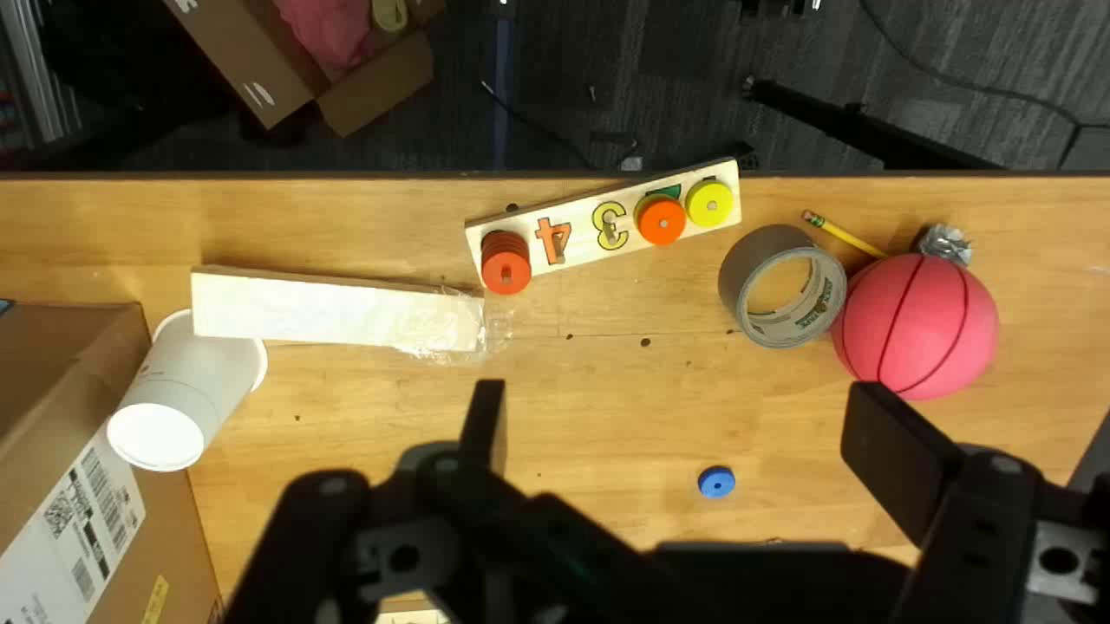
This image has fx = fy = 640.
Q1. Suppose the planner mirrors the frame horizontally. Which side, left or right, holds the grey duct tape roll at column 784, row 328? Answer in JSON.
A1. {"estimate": "left"}

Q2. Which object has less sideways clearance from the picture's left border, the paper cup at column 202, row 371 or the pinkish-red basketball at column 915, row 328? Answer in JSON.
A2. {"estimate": "the paper cup"}

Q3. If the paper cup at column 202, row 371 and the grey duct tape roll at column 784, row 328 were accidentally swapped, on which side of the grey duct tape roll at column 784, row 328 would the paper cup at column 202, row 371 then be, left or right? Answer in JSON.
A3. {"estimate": "right"}

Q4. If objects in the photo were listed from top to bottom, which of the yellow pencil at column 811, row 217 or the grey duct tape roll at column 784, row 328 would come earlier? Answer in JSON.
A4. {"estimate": "the yellow pencil"}

